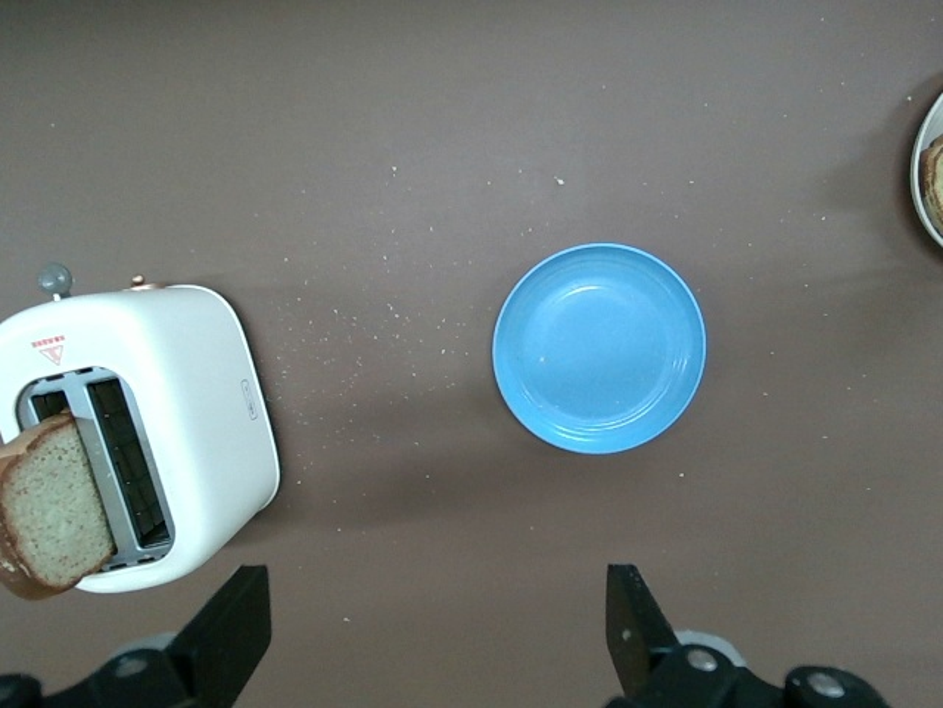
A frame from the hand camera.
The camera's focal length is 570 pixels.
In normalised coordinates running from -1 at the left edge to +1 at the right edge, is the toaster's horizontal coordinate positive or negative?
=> negative
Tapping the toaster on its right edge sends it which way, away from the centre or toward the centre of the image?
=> away from the centre
